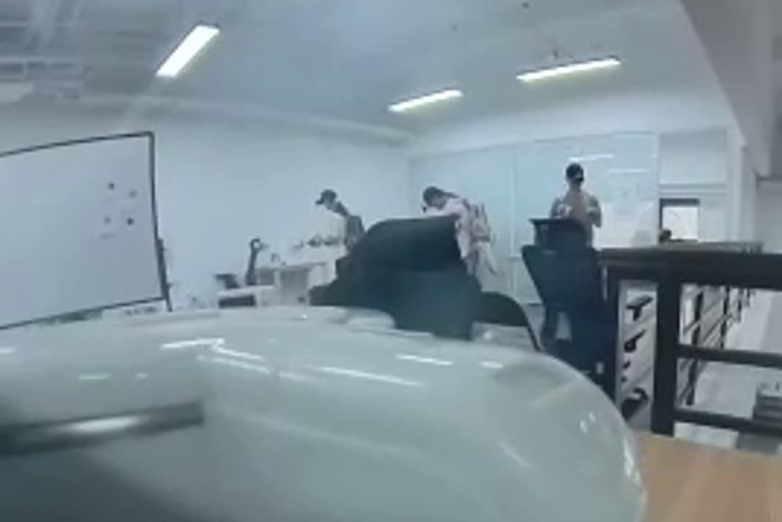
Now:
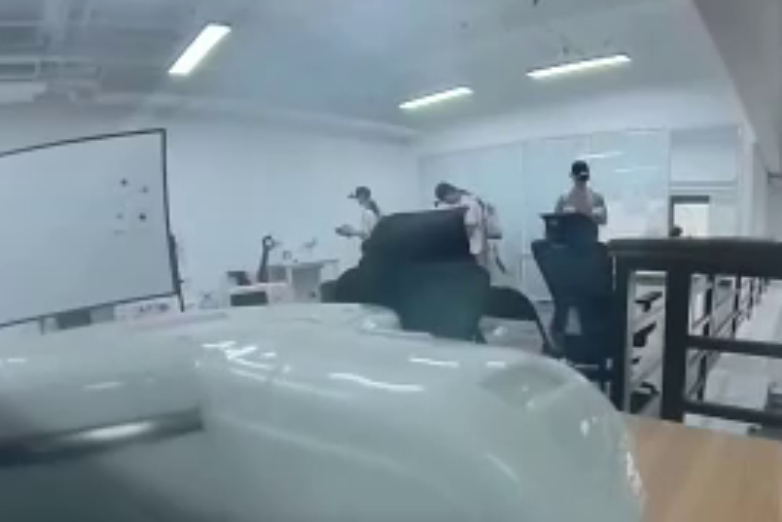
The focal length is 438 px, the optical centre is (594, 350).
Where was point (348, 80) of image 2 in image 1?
[337, 81]
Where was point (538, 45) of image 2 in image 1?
[528, 48]
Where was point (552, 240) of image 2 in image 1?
[542, 246]
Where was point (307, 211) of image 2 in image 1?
[295, 214]
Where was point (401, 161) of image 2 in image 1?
[391, 163]
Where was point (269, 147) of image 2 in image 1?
[258, 149]
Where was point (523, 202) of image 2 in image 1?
[513, 204]
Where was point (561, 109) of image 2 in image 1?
[551, 111]
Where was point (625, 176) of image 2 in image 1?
[616, 178]
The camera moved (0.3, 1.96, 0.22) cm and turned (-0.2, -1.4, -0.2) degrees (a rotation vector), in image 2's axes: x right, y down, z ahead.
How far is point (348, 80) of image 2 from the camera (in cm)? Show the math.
Match in image 1: (337, 81)
Lens distortion: too large to triangulate
Estimated depth ≈ 536.3 cm
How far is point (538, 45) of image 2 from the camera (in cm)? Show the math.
Match in image 1: (528, 48)
Lens distortion: too large to triangulate
Estimated depth ≈ 489.1 cm
